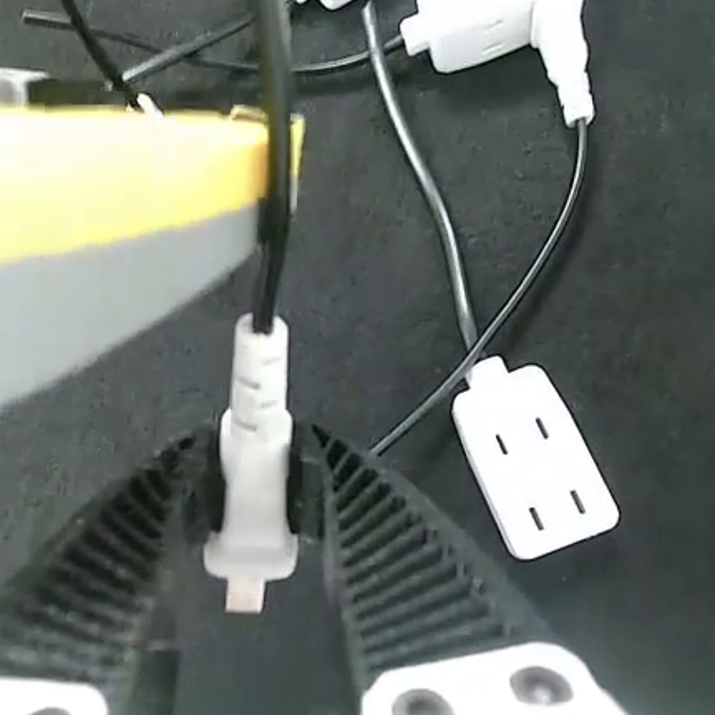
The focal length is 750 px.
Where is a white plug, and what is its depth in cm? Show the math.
Position in the image: (539, 480)
Opposite edges: (481, 362), (571, 545)
Span in the image = √((571 − 481)² + (545 − 362)²) = 204 px
Real span ≈ 5.7 cm
Distance from the camera = focal length × real span ÷ span in the image = 750 × 5.7 ÷ 204 = 21.0 cm
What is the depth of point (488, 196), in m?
0.25
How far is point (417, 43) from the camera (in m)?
0.25
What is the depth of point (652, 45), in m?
0.25
